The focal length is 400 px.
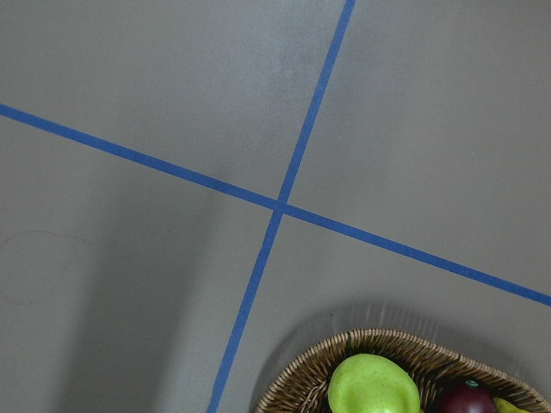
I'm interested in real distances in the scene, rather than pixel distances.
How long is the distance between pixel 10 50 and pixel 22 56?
13 millimetres

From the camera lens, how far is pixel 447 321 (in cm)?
40.0

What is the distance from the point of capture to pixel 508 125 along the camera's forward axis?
42.8 cm

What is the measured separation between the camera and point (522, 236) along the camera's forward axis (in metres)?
0.42

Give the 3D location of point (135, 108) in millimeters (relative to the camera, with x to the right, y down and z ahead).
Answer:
(-136, -93, 385)

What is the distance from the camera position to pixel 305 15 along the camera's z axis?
414 millimetres

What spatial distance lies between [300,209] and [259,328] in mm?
121

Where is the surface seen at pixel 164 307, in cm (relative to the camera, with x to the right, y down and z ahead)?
(-10.4, 9.6, 37.1)

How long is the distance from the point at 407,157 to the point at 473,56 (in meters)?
0.14

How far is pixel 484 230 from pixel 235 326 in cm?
27.3

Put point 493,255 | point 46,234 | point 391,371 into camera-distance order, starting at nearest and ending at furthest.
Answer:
point 391,371 → point 46,234 → point 493,255

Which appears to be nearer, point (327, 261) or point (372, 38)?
point (327, 261)

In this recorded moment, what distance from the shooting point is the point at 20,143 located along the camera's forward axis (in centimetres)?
37.0

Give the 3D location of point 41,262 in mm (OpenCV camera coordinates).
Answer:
(-214, 53, 362)

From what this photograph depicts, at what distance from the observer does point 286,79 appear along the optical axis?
1.329 ft

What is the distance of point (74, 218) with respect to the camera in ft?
1.21

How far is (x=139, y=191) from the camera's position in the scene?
37.8 cm

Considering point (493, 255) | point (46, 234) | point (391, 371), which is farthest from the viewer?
point (493, 255)

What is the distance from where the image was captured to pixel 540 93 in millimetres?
437

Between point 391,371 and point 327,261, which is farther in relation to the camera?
point 327,261

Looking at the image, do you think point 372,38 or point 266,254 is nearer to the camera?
point 266,254

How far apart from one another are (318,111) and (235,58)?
10.0cm

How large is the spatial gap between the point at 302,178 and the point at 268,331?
15.3 centimetres
